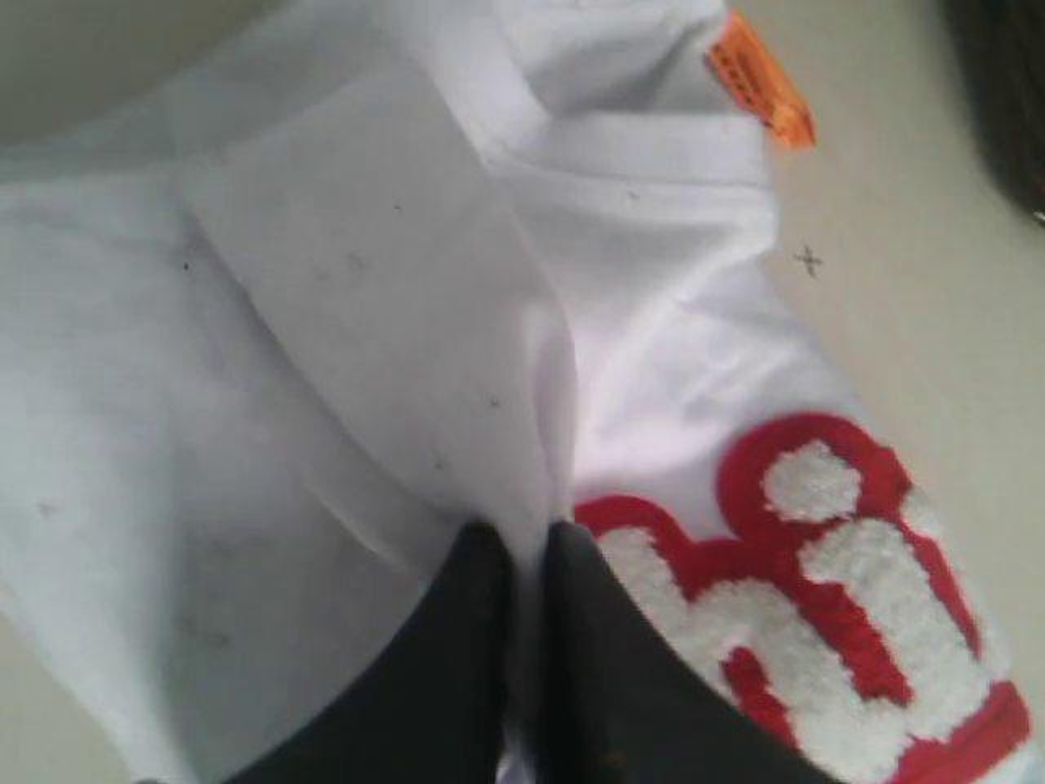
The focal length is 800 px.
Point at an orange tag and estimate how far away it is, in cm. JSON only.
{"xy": [745, 64], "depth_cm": 25.3}
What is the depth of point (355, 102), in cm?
18.9
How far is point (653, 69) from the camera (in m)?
0.235
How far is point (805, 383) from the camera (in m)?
0.210
